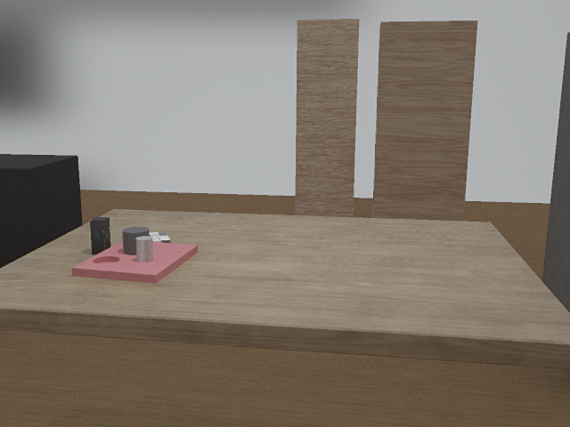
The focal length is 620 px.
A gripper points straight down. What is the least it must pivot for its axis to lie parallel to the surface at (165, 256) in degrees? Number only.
90
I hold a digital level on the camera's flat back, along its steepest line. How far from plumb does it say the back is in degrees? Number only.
12
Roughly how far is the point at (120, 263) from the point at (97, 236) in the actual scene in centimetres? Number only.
10.0
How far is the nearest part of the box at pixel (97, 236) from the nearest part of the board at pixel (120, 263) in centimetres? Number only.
0.6
